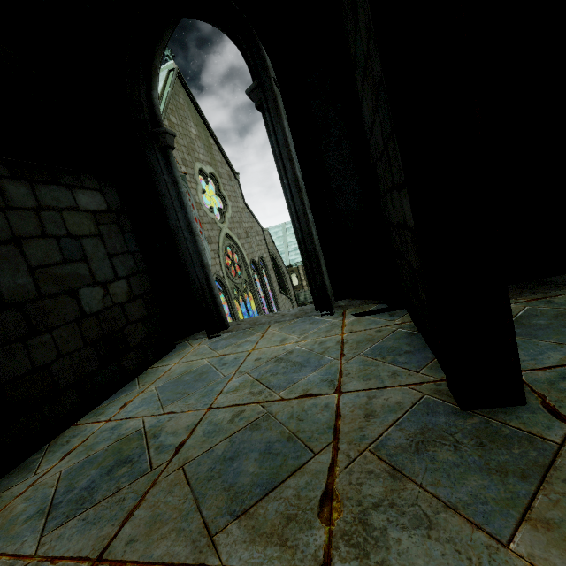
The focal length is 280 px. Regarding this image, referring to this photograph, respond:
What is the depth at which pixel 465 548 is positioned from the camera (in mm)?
1067

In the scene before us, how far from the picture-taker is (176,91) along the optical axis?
17562 mm

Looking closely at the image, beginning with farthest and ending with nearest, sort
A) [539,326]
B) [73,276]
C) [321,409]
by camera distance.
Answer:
[73,276]
[539,326]
[321,409]

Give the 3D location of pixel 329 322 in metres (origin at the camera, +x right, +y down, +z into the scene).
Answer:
(0.65, 0.55, 3.93)

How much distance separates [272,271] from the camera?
27.8 m

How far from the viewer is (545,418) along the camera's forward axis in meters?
1.51

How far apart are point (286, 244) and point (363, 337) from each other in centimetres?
3833

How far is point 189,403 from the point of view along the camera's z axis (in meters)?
2.78

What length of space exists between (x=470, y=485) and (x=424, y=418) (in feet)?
1.55

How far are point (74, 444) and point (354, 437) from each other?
2606 millimetres

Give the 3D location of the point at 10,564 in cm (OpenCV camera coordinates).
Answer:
(-151, 156, 157)

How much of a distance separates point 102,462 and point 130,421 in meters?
0.53

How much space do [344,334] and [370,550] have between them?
2.30m

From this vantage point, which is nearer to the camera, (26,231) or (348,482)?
(348,482)

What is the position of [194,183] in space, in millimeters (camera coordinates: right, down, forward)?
(-5349, -5988, 17031)

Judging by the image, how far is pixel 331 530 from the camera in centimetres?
127

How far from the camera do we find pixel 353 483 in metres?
1.46

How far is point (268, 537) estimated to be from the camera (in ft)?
4.31

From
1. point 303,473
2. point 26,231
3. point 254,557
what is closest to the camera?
point 254,557

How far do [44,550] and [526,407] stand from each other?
284 cm

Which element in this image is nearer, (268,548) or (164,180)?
(268,548)

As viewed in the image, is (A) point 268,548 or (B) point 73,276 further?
(B) point 73,276

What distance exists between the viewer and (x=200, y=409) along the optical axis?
2611 mm
